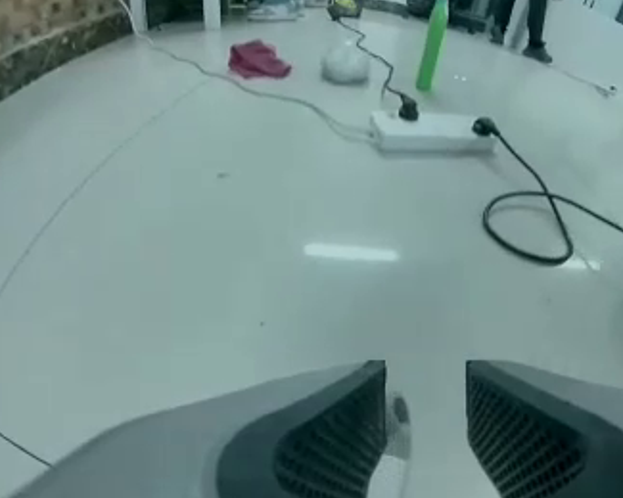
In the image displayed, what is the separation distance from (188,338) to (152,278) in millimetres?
77

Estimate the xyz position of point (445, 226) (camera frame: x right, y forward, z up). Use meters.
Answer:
(0.154, 0.312, 0.025)

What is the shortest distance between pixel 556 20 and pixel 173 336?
107.80 inches

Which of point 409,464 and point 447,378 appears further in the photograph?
point 447,378

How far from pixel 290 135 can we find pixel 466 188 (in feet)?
0.938

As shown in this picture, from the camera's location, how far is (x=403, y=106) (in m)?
0.436

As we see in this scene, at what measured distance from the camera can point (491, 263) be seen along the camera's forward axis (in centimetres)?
27.2

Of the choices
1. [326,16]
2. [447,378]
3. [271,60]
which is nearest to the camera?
[447,378]

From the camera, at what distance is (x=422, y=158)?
0.410 m

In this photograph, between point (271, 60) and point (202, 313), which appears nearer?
point (202, 313)

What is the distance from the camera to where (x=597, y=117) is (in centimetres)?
67.0

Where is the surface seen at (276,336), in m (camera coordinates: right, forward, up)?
(-0.029, 0.242, -0.070)

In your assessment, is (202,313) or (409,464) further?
(202,313)

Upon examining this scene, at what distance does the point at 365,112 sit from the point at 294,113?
0.135 metres

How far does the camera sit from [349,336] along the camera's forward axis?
0.236 metres

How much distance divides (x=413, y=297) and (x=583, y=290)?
21.2 cm

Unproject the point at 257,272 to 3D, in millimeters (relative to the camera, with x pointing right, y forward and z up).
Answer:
(-50, 284, -22)

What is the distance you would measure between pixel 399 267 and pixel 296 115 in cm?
35.7

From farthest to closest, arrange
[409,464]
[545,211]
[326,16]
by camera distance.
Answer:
1. [326,16]
2. [545,211]
3. [409,464]

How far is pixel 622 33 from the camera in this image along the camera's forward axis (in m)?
1.023

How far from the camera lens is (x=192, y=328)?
0.250 meters

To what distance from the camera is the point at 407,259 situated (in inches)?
11.18

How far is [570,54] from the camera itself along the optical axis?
1.339 metres
